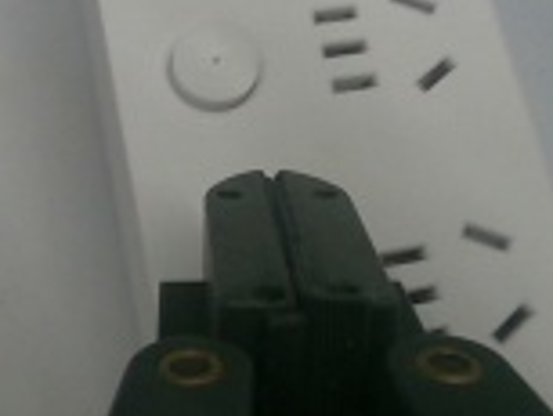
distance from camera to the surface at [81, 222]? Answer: 5.8 in
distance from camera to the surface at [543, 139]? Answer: 6.8 in
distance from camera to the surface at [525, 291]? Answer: 5.0 in
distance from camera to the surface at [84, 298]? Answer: 5.6 in
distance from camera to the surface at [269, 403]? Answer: 2.9 in
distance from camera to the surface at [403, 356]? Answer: 2.9 in
